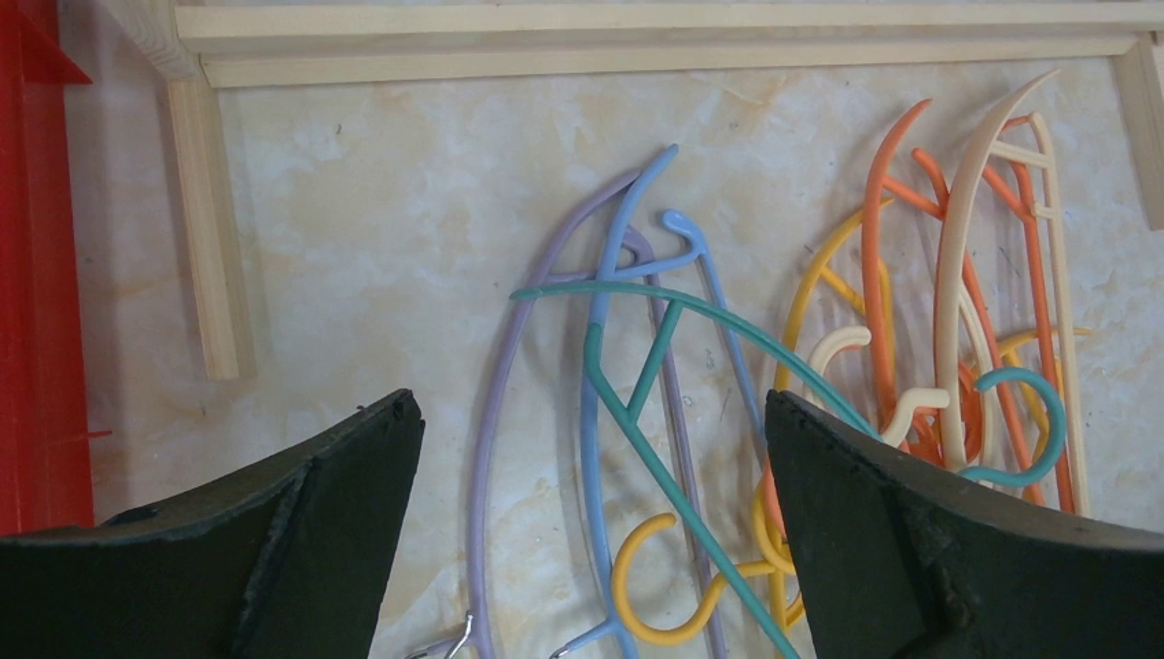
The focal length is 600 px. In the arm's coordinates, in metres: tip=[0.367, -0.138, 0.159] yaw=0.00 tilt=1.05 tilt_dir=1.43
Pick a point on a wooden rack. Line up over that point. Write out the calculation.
Wooden rack: at (216, 47)
Going straight down, the gripper lands at: (522, 416)
Offset right in the image ≈ -0.132 m
Offset up in the image ≈ 0.144 m
Image right, in the arm's axes = (cos(yaw), sin(yaw)) = (cos(0.00), sin(0.00)) = (1.000, 0.000)
Image up, in the arm's axes = (-sin(yaw), cos(yaw)) = (0.000, 1.000)
Move = offset right · image right + offset up · image up = -0.132 · (1.000, 0.000) + 0.144 · (0.000, 1.000) = (-0.132, 0.144) m
Target = tip + move = (0.367, -0.138) + (-0.132, 0.144) = (0.235, 0.006) m
Distance to move = √((-0.132)² + 0.144²) = 0.195 m
Lined up to begin with (within 0.02 m)? 0.195 ≥ 0.02, so no
